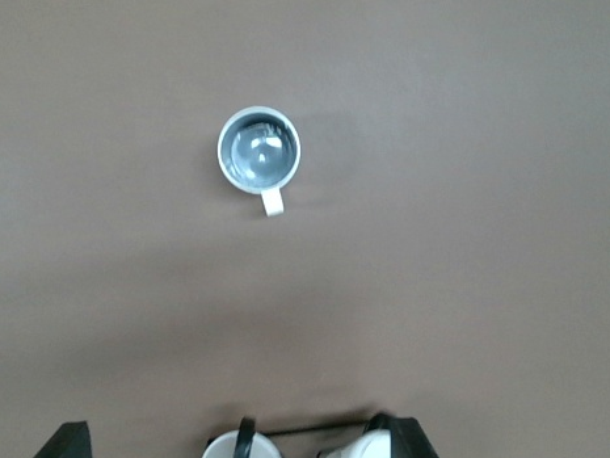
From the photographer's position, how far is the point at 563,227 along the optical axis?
621 millimetres

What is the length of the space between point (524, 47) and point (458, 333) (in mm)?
342

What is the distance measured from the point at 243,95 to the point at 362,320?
12.02 inches

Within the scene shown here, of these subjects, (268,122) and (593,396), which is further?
(593,396)

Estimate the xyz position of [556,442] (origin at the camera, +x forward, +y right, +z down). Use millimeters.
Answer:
(652, 319, 272)

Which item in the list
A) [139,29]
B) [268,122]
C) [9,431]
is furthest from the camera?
[9,431]

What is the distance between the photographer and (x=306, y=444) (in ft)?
2.098

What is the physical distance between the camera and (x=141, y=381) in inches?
24.53

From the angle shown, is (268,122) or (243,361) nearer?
(268,122)

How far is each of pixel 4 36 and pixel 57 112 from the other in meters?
0.104

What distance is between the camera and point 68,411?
624 millimetres

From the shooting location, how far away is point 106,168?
59.3 cm

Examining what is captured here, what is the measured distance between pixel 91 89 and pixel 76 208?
0.140m

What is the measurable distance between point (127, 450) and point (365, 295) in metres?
0.365

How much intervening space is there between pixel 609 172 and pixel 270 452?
506 mm

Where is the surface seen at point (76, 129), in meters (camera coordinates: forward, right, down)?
(0.586, -0.270, -0.118)

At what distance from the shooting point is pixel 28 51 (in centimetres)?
57.4

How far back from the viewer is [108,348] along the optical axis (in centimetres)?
61.7

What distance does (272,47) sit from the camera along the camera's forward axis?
23.06 inches

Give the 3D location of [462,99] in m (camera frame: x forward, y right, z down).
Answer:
(0.600, 0.180, -0.149)

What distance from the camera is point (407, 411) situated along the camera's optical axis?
0.640 m

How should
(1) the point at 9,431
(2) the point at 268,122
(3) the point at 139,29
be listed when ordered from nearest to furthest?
(2) the point at 268,122
(3) the point at 139,29
(1) the point at 9,431
